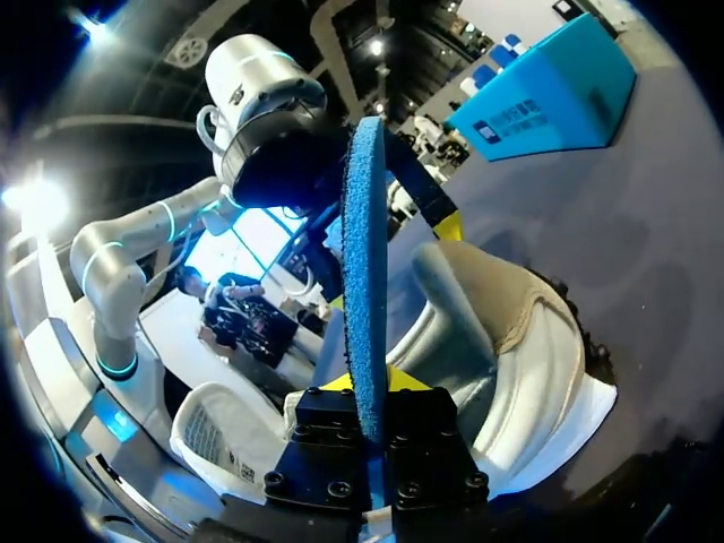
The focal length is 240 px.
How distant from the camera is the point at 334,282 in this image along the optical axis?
0.19 metres

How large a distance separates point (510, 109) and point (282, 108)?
322 mm

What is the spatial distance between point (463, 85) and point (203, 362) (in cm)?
583.4

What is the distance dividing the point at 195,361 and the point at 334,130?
3169 millimetres

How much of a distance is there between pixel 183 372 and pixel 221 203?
266.1 centimetres

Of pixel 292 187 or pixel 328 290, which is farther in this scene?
pixel 328 290

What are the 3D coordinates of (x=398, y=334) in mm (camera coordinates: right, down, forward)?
(29, 77, 321)

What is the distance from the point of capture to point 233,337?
1378 millimetres

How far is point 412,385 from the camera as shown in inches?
3.70

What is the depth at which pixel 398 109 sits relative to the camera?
18.755ft

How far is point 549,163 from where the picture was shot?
0.819 feet

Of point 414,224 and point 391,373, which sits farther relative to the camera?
point 414,224

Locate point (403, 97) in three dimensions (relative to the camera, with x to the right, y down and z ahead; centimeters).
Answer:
(74.8, -529.7, 550.8)

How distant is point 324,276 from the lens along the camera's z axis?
0.635 ft

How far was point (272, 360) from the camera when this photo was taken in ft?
4.45

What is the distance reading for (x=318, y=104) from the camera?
175 millimetres

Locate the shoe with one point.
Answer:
[509,352]

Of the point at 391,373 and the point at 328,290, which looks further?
the point at 328,290
